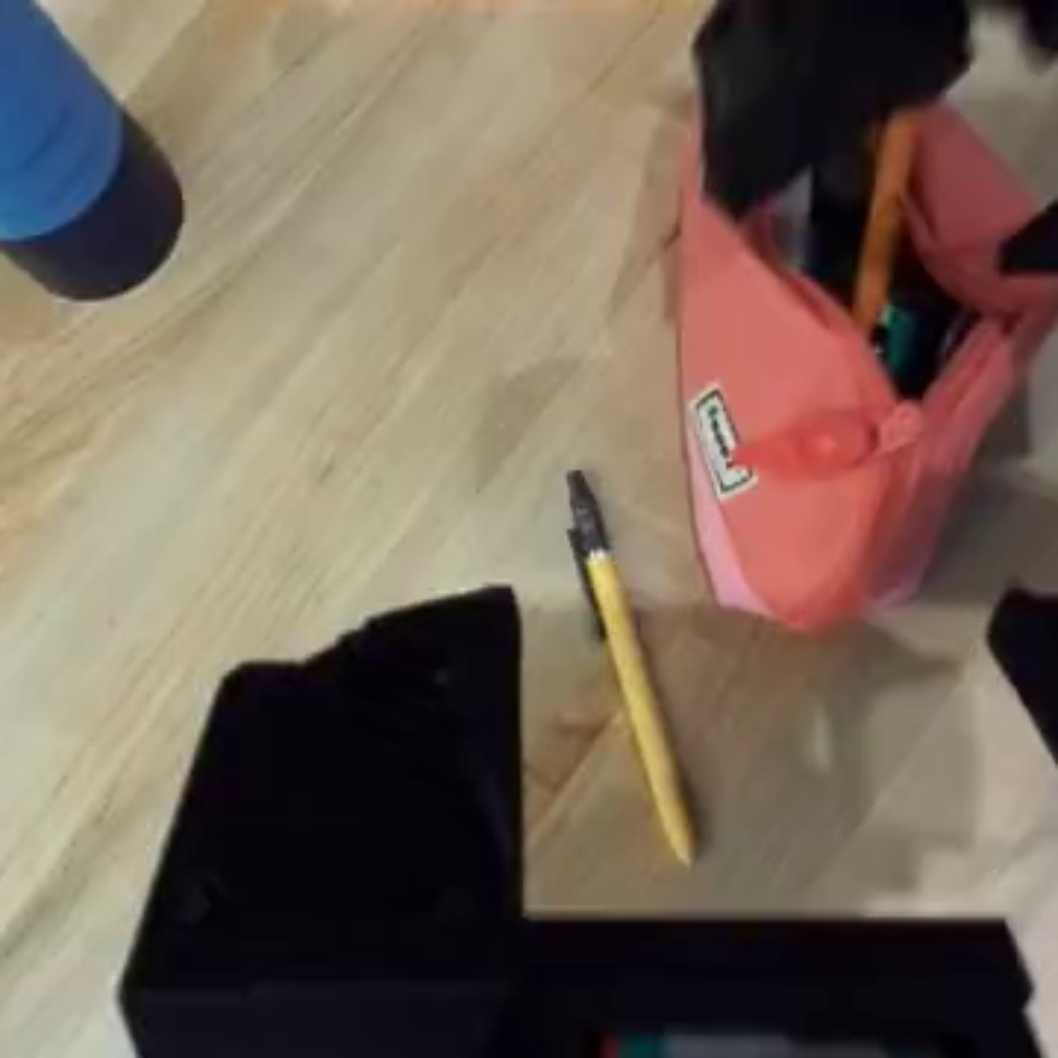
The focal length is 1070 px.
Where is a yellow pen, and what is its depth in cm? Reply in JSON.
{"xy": [592, 533], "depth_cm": 39.8}
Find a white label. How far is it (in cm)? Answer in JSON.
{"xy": [736, 480], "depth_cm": 35.5}
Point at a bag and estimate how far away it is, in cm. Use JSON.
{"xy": [827, 459], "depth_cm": 32.0}
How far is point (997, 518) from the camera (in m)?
0.395
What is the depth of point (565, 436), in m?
0.414
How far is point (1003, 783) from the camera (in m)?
0.379
